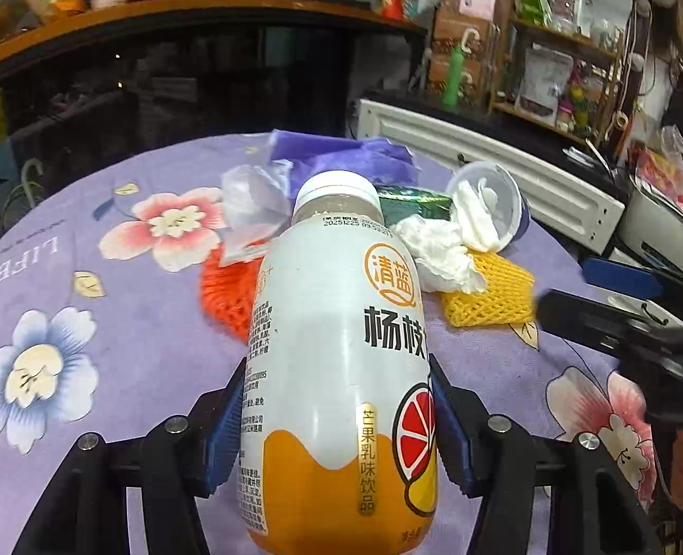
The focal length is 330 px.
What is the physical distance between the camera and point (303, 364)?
7.5 cm

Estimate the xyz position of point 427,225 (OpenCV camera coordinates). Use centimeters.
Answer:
(6.1, -3.7, 22.3)

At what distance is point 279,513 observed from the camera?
0.06 metres

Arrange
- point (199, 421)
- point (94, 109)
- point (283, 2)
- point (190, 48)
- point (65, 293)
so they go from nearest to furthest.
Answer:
point (199, 421) → point (65, 293) → point (283, 2) → point (94, 109) → point (190, 48)

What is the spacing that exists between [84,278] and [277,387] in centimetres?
26.8

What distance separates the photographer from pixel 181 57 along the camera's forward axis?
5.248ft

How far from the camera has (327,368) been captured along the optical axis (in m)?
0.07

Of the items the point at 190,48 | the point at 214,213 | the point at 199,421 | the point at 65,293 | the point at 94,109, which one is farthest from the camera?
the point at 190,48

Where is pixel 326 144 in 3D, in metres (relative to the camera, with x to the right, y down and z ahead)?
(-0.011, -0.103, 0.238)

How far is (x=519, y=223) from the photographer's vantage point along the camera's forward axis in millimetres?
255

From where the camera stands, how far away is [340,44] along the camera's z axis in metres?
1.14

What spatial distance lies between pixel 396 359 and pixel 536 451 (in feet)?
0.14

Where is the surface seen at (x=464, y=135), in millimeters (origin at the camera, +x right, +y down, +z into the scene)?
(312, -360, 726)

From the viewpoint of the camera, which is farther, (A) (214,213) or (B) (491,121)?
(B) (491,121)

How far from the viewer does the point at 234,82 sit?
122.5 centimetres

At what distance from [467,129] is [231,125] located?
3.594 feet

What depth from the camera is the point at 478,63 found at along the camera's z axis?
0.79 m

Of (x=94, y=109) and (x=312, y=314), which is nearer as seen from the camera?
(x=312, y=314)

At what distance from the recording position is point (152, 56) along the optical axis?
1664 millimetres

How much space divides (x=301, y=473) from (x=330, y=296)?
45mm

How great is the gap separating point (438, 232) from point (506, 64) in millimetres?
1011

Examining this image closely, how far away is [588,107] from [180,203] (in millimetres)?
1069
